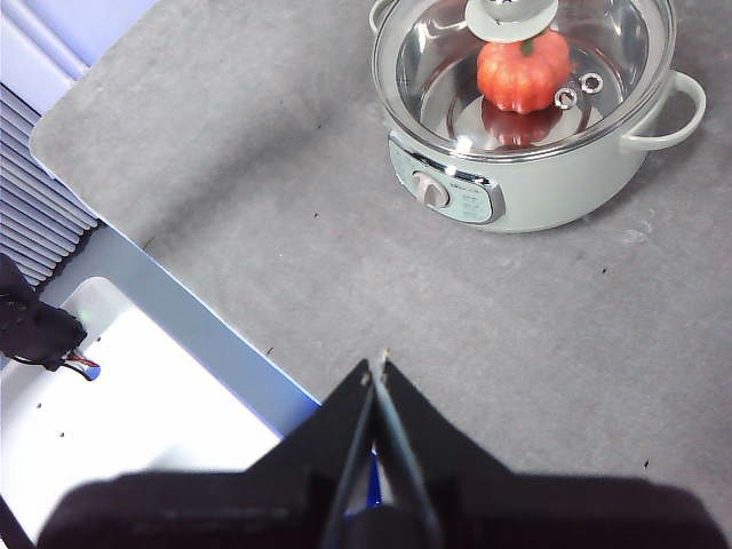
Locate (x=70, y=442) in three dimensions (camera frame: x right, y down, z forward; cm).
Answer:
(-31.9, 17.7, 54.1)

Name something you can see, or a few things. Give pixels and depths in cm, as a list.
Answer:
- dark grey table (285, 206): 59.4 cm

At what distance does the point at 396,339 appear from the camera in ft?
1.637

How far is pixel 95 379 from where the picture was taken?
56.3 centimetres

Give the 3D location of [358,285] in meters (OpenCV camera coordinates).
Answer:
(-0.017, 0.013, 0.532)

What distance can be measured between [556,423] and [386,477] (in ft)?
1.212

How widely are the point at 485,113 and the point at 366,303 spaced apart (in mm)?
225

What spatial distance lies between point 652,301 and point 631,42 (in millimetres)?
223

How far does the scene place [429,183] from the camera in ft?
1.439

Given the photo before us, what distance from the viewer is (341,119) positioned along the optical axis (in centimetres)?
62.4

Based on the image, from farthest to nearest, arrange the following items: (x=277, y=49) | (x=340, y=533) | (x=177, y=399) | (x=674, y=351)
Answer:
1. (x=277, y=49)
2. (x=177, y=399)
3. (x=674, y=351)
4. (x=340, y=533)

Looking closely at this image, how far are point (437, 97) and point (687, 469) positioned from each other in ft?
1.327

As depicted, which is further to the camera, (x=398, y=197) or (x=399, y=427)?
(x=398, y=197)

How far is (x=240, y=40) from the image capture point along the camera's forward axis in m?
0.726

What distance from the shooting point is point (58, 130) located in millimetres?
745

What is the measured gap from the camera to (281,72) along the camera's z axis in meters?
0.681

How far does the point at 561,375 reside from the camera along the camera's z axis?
447mm

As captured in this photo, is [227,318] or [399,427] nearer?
[399,427]
